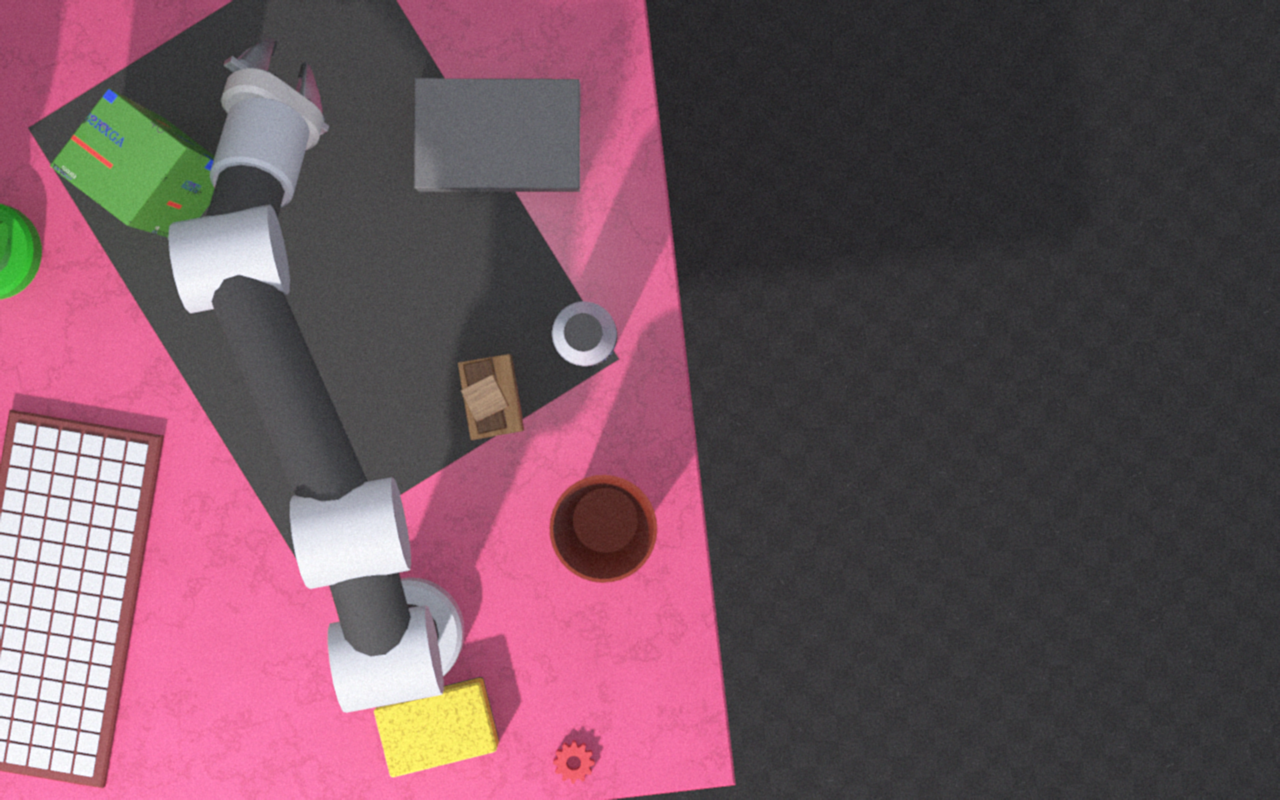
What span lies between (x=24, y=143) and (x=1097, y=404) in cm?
122.9

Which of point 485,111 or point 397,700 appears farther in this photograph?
point 485,111

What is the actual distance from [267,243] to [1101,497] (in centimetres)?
119.0

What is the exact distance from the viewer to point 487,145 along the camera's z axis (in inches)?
71.63

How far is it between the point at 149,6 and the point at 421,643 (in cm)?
61.0

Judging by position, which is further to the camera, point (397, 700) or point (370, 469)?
point (370, 469)

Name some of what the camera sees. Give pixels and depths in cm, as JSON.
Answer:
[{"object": "cube", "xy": [485, 398], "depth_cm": 177.4}, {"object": "bottle", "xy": [585, 334], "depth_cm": 170.4}]

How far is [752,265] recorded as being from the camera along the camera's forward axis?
248.1 centimetres

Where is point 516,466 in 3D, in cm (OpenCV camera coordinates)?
(-10.4, 5.6, 186.0)

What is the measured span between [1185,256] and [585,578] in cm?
102.7

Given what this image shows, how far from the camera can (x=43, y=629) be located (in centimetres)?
184.4

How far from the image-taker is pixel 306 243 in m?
1.858

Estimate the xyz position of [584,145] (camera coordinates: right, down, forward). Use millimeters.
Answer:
(-47, -215, 1857)

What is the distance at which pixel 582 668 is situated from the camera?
1862 mm

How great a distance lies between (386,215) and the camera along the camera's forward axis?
73.12 inches

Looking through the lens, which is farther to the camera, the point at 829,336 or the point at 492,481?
the point at 829,336

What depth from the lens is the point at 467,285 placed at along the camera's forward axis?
1858 millimetres

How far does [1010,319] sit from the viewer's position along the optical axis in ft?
8.141
